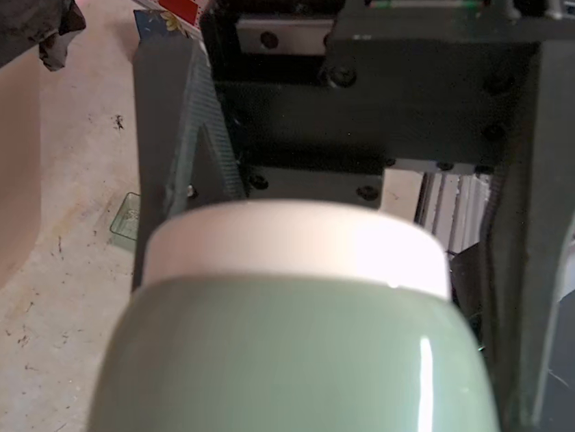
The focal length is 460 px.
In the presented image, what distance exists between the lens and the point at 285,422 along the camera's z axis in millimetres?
46

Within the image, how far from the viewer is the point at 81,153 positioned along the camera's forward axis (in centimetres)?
52.3

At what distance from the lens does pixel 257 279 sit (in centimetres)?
5.2

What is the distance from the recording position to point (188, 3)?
75.6 centimetres

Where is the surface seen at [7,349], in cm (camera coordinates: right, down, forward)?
(-24.6, 11.0, 39.8)

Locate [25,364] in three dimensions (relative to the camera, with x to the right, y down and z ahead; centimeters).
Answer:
(-23.0, 12.2, 39.8)

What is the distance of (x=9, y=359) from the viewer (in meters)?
0.395

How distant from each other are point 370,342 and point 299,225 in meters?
0.015

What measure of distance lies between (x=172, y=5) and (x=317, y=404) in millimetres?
824

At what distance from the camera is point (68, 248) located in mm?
463

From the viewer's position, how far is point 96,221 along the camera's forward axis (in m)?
0.489

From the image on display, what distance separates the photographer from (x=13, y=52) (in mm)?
222

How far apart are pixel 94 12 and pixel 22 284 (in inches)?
15.35

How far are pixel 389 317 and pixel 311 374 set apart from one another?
1.1cm

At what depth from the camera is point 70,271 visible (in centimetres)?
45.2

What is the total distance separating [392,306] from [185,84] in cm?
7.8

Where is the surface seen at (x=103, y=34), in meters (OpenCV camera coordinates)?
(-0.252, -0.231, 0.626)
